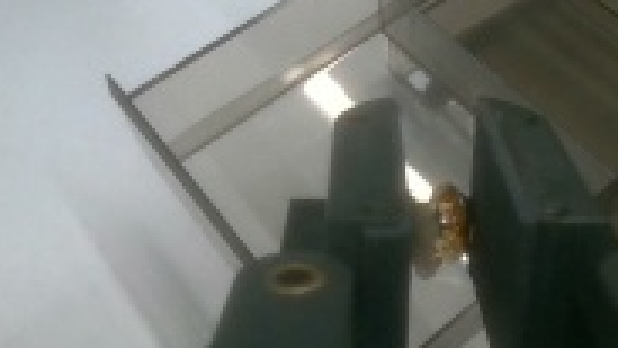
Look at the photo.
1. Assess if point [582, 244] is at a larger distance from the camera than the small brass-coloured knob near [444, 221]. Yes or no?
No
2. Give me the direct distance from point [103, 136] to the small brass-coloured knob near [444, 221].
From point [103, 136] to the small brass-coloured knob near [444, 221] it is 146 mm.
3. the camera and point [298, 214] less than 220 mm apart? Yes or no?
Yes
4. How far is point [582, 244] to point [271, 123]?
As the crow flies, point [582, 244] to point [271, 123] is 154 mm.
